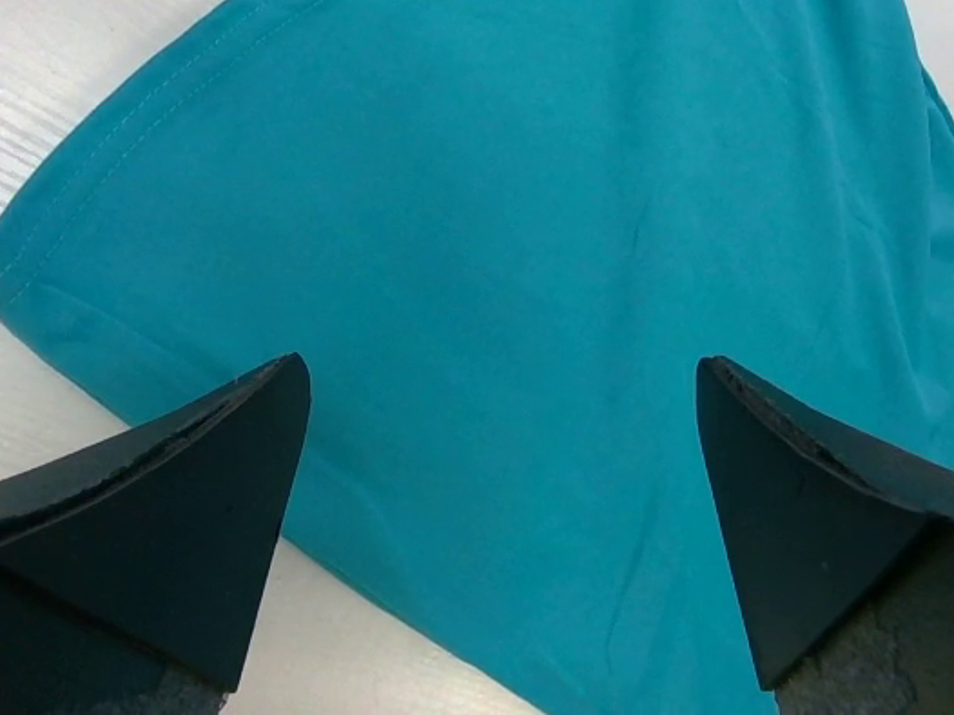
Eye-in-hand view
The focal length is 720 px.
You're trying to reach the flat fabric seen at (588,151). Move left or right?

right

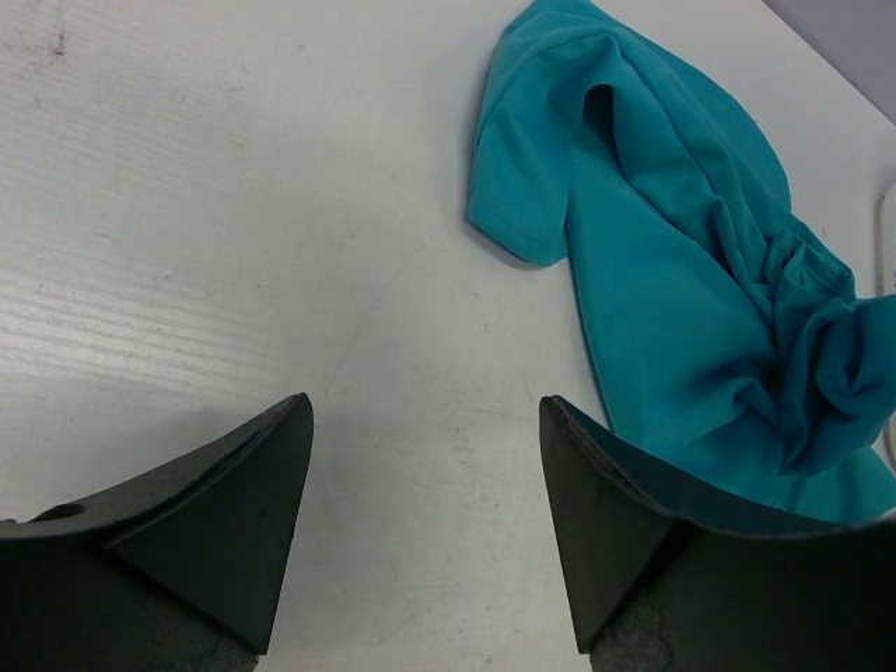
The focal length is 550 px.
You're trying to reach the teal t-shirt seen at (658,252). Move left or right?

right

